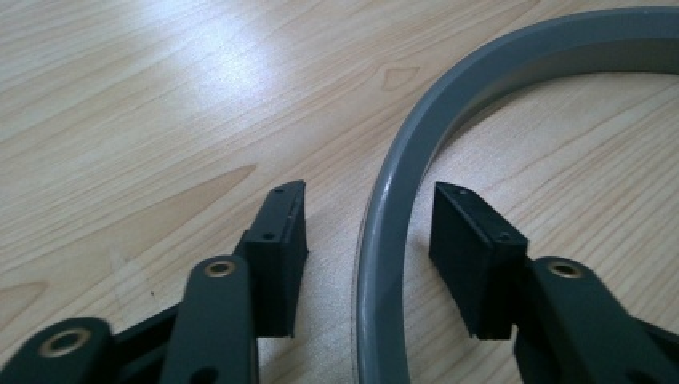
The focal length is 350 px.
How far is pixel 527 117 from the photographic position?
0.458 feet

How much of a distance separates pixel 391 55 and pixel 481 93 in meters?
0.051

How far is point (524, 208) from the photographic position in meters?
0.118

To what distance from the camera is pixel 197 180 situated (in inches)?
4.85

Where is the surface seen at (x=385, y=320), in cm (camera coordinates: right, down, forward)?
(1.2, 3.3, 8.8)

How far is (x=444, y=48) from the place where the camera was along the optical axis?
162 mm

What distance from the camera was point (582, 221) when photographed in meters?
0.116

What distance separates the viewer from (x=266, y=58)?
157 mm

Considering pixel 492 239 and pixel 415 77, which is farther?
pixel 415 77

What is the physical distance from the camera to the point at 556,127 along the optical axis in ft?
0.450

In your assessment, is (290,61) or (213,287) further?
(290,61)

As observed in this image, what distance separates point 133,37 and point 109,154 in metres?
0.071

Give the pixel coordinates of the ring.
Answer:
(385,240)

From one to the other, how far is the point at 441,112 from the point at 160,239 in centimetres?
10.1

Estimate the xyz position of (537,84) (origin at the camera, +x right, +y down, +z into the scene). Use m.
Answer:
(0.086, -0.047, 0.150)

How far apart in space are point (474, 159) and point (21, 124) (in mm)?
176

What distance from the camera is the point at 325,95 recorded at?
0.145m

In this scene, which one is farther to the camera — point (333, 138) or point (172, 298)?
point (333, 138)
